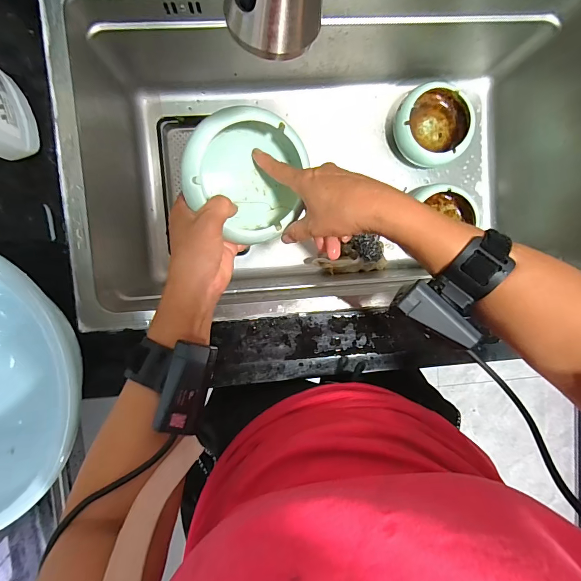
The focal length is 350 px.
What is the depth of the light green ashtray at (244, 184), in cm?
36.9
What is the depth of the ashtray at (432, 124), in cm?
59.9
